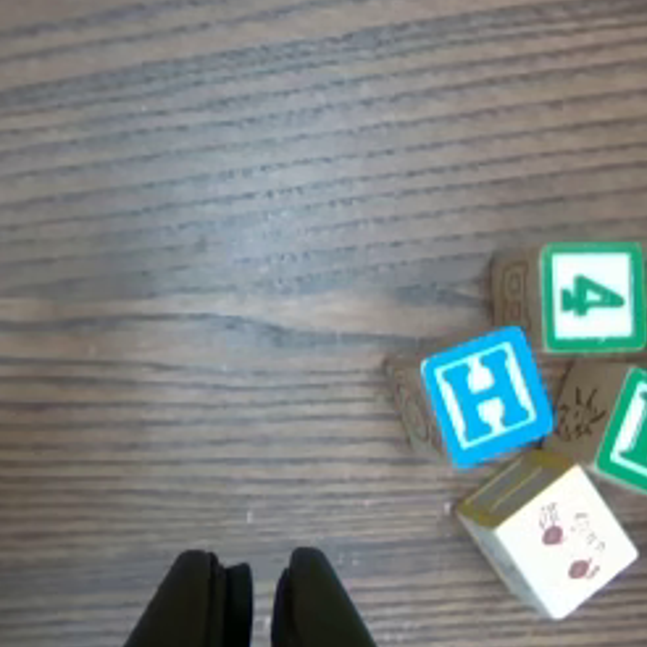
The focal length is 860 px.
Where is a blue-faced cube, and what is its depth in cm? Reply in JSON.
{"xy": [469, 390], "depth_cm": 22.2}
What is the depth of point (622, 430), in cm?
22.7
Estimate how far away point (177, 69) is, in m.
0.249
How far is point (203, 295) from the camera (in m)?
0.246
